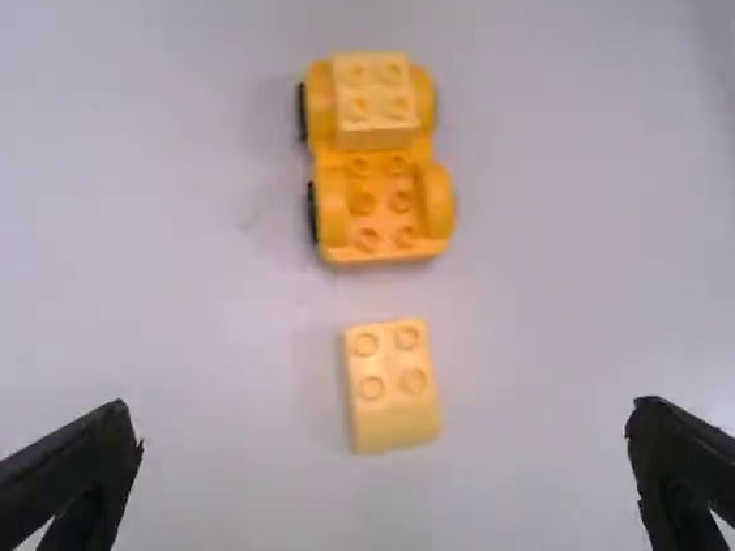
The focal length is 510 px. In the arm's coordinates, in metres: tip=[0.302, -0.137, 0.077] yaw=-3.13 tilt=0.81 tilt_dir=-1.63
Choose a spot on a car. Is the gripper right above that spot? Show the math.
Car: at (380, 205)
Spot straight below the gripper: (365, 427)
Error right in the image ≈ 0.006 m
Error up in the image ≈ 0.087 m
Image right, in the arm's axes = (cos(yaw), sin(yaw)) = (cos(-3.13), sin(-3.13)) = (-1.000, -0.012)
Image up, in the arm's axes = (-sin(yaw), cos(yaw)) = (0.012, -1.000)
Move = error right × image right + error up × image up = 0.006 × (-1.000, -0.012) + 0.087 × (0.012, -1.000) = (-0.005, -0.087) m
Goal = tip + move = (0.302, -0.137) + (-0.005, -0.087) = (0.297, -0.224) m
Distance to move = √((-0.005)² + (-0.087)²) = 0.087 m
Lined up (within 0.02 m)? 0.087 ≥ 0.02, so no
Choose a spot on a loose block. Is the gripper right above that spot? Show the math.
Loose block: at (392, 388)
Spot straight below the gripper: (365, 427)
Error right in the image ≈ 0.010 m
Error up in the image ≈ 0.014 m
Image right, in the arm's axes = (cos(yaw), sin(yaw)) = (cos(-3.13), sin(-3.13)) = (-1.000, -0.012)
Image up, in the arm's axes = (-sin(yaw), cos(yaw)) = (0.012, -1.000)
Move = error right × image right + error up × image up = 0.010 × (-1.000, -0.012) + 0.014 × (0.012, -1.000) = (-0.010, -0.014) m
Goal = tip + move = (0.302, -0.137) + (-0.010, -0.014) = (0.292, -0.151) m
Distance to move = √((-0.010)² + (-0.014)²) = 0.017 m
Lined up (within 0.02 m)? 0.017 < 0.02, so yes
